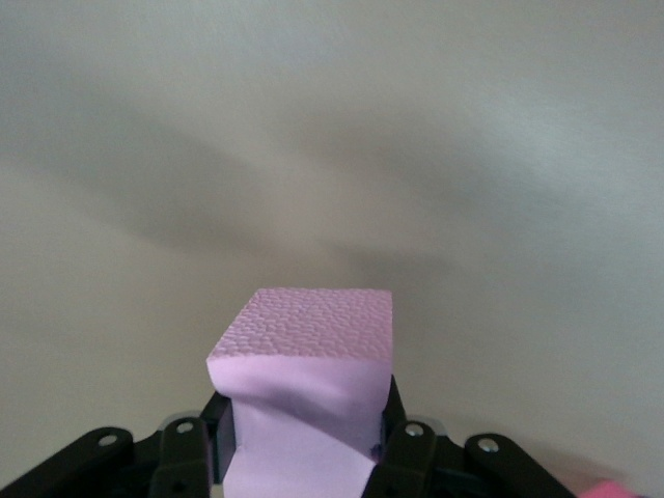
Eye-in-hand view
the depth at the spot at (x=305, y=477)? 13.9 cm.
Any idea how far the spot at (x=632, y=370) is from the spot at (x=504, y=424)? 12.6 cm.
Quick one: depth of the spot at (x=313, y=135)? 27.1 cm.
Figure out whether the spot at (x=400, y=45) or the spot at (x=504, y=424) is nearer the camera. The spot at (x=400, y=45).
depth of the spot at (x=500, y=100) 26.4 cm.
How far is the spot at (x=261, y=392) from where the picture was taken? 13.0 cm.
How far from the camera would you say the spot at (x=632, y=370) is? 36.9 cm.
